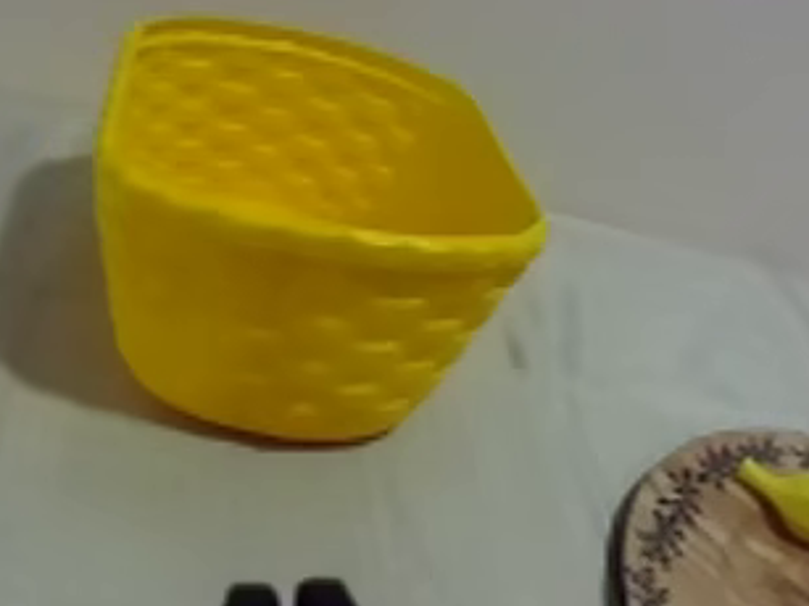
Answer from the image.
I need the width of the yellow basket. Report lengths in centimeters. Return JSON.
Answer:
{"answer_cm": 16.9}
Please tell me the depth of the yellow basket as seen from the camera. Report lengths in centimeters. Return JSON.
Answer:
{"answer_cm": 38.7}
